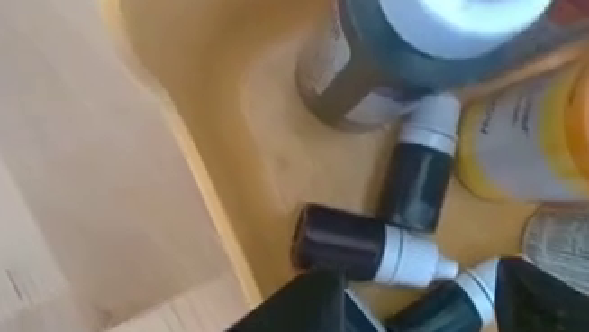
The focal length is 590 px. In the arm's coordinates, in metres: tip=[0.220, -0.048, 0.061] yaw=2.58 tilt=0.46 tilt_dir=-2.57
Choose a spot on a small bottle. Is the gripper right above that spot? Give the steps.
Small bottle: pixel (341, 240)
Going straight down, the gripper lands at: (357, 269)
Offset right in the image ~ -0.005 m
Offset up in the image ~ 0.008 m
Image right, in the arm's axes = (cos(yaw), sin(yaw)) = (cos(2.58), sin(2.58)) = (-0.846, 0.533)
Image up, in the arm's axes = (-sin(yaw), cos(yaw)) = (-0.533, -0.846)
Move = offset right * image right + offset up * image up = -0.005 * (-0.846, 0.533) + 0.008 * (-0.533, -0.846) = (0.000, -0.009) m
Goal = tip + move = (0.220, -0.048) + (0.000, -0.009) = (0.220, -0.057) m
Distance to move = sqrt(0.000**2 + (-0.009)**2) = 0.009 m
Lined up (within 0.02 m)? 0.009 < 0.02, so yes
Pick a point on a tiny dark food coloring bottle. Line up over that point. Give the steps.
Tiny dark food coloring bottle: pixel (418, 175)
Going straight down, the gripper lands at: (357, 269)
Offset right in the image ~ 0.018 m
Offset up in the image ~ 0.027 m
Image right, in the arm's axes = (cos(yaw), sin(yaw)) = (cos(2.58), sin(2.58)) = (-0.846, 0.533)
Image up, in the arm's axes = (-sin(yaw), cos(yaw)) = (-0.533, -0.846)
Move = offset right * image right + offset up * image up = 0.018 * (-0.846, 0.533) + 0.027 * (-0.533, -0.846) = (-0.030, -0.013) m
Goal = tip + move = (0.220, -0.048) + (-0.030, -0.013) = (0.190, -0.061) m
Distance to move = sqrt((-0.030)**2 + (-0.013)**2) = 0.033 m
Already lined up (within 0.02 m)? 0.033 >= 0.02, so no
